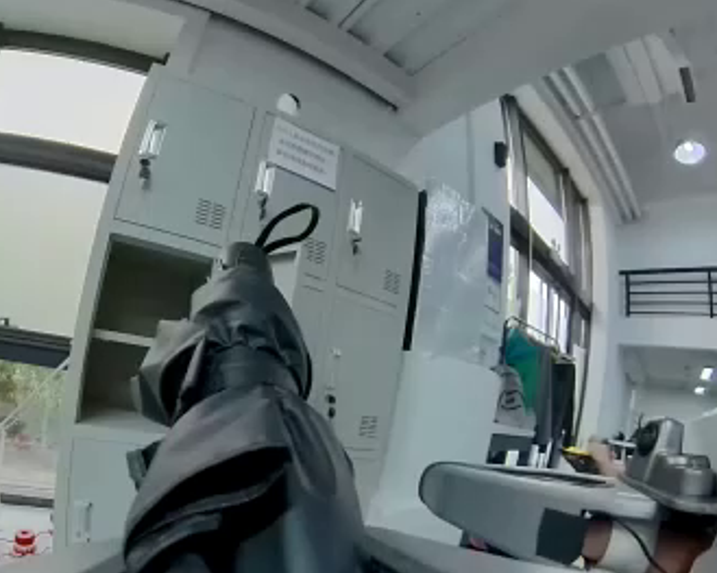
How far is the umbrella @ <249, 521> from where the picture was taken?
Options: 4.1 cm | 6.3 cm

6.3 cm

Compared with the point at <149, 310>, is the point at <171, 255> farther from the camera?
Options: No | Yes

No

How far is the point at <454, 312> from me, looking through this camera?
Options: 133.2 cm | 538.3 cm | 267.8 cm

133.2 cm

How far into the scene is the point at <168, 282>, counting from the camera?
Options: 23.9 cm | 100.9 cm | 38.6 cm | 62.4 cm

100.9 cm

Next, the distance between the point at <153, 282> and the umbrella @ <249, 521>.
Options: 58.2 cm | 112.3 cm | 30.2 cm | 216.7 cm

112.3 cm

I'm wondering how far the point at <532, 362> is from the point at <96, 476>.
Options: 26.8 cm | 121.6 cm | 57.1 cm | 259.1 cm

259.1 cm

please estimate depth for the point at <153, 282>
Options: 46.7 cm | 97.4 cm

97.4 cm

